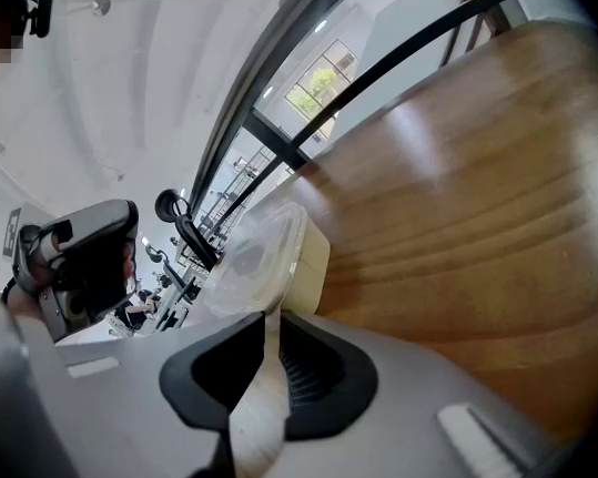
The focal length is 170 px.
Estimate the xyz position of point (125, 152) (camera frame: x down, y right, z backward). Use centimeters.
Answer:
(-229.1, -446.7, -268.3)

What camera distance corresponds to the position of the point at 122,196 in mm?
2959

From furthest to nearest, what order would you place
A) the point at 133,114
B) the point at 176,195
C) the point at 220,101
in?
the point at 220,101
the point at 133,114
the point at 176,195

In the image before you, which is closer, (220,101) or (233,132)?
(233,132)

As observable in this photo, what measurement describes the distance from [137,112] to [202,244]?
177.48 inches

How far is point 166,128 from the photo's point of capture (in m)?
3.527

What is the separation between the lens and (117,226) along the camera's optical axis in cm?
9.0

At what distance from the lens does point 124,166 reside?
282.8 cm

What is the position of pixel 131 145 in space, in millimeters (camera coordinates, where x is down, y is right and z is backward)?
(-2475, -4323, -2722)

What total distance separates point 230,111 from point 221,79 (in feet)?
19.606

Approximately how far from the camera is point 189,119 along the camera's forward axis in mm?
4034

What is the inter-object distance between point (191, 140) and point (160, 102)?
1.730 m

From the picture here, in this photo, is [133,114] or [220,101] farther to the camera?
[220,101]

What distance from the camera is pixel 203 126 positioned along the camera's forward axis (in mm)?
4493

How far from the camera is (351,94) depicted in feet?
1.019

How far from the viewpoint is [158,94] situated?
7.569ft

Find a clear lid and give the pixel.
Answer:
(252, 255)

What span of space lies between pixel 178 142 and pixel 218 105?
2.047 meters
